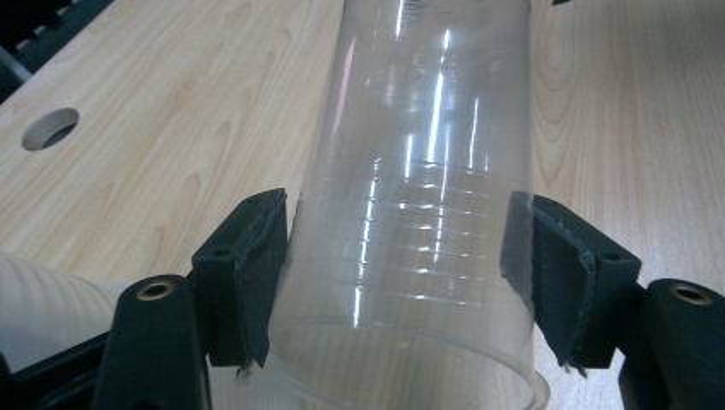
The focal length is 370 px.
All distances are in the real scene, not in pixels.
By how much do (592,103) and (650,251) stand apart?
10.3 cm

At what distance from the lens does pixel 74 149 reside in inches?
11.60

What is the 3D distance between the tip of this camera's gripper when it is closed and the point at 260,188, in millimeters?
147

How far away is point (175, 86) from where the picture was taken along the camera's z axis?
0.32m

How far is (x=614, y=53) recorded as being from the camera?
25.1 cm

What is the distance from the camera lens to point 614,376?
0.15 meters

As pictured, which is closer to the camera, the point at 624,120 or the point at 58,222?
the point at 624,120

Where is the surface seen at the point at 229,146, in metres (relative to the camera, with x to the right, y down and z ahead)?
(-0.095, -0.043, 0.265)

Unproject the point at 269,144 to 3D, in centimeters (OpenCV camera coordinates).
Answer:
(-6.5, -4.3, 26.0)

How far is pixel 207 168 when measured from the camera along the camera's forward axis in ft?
0.84

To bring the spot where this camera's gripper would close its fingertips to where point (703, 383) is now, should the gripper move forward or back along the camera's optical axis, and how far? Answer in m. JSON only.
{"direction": "back", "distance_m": 0.067}

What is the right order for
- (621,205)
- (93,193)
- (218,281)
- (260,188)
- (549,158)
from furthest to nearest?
(93,193)
(260,188)
(549,158)
(621,205)
(218,281)

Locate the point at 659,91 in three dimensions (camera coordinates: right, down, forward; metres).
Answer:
(0.184, -0.071, 0.228)

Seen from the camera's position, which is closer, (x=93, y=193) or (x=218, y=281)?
(x=218, y=281)

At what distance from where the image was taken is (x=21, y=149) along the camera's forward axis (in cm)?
30.7

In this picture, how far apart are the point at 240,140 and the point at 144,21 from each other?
0.25 metres

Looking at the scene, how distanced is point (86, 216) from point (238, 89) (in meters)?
0.14

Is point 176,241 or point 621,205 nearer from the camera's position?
point 621,205

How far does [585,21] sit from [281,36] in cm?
24.7

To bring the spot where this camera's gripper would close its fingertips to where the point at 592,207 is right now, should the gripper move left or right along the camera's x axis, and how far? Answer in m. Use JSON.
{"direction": "right", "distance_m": 0.111}

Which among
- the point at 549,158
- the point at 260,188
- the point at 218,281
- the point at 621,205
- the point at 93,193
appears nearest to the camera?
the point at 218,281

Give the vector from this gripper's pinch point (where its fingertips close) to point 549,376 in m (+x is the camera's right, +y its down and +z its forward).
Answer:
(0.069, 0.065, 0.041)

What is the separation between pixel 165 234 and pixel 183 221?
0.01 metres

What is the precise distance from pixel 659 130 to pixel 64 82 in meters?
0.49

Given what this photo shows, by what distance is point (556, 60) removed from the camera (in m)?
0.26

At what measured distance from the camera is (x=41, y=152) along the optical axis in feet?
0.98

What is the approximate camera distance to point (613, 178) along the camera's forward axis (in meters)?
0.20
